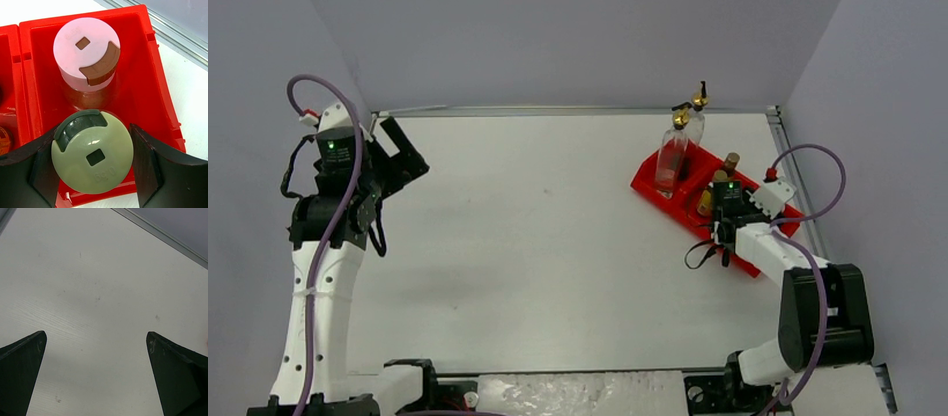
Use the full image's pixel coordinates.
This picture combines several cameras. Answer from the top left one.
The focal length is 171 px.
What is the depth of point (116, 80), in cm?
22.2
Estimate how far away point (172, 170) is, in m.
0.06
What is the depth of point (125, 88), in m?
0.22
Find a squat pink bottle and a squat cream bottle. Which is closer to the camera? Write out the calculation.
Squat pink bottle: pixel (85, 52), depth ≈ 11.5 cm
Squat cream bottle: pixel (94, 151), depth ≈ 9.1 cm
Depths: 9.1 < 11.5
Closer to the camera: squat cream bottle
